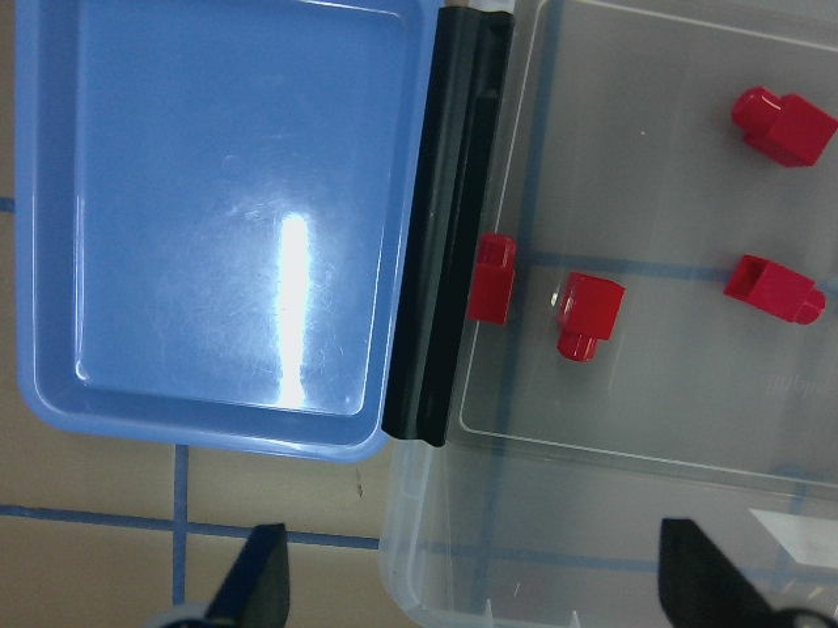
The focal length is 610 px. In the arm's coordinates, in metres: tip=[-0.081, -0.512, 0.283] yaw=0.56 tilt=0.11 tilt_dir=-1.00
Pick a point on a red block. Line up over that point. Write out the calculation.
Red block: pixel (787, 127)
Spot straight below the gripper: (451, 400)
Offset right in the picture ≈ 0.218 m
Offset up in the picture ≈ 0.125 m
Picture right, in the arm's axes = (cos(yaw), sin(yaw)) = (cos(0.56), sin(0.56)) = (0.847, 0.531)
Picture up, in the arm's axes = (-sin(yaw), cos(yaw)) = (-0.531, 0.847)
Move = offset right × picture right + offset up × picture up = 0.218 × (0.847, 0.531) + 0.125 × (-0.531, 0.847) = (0.118, 0.222) m
New position = tip + move = (-0.081, -0.512) + (0.118, 0.222) = (0.037, -0.290) m
Distance to move = √(0.118² + 0.222²) = 0.251 m
Lined up before moving (within 0.02 m)? 0.251 ≥ 0.02, so no
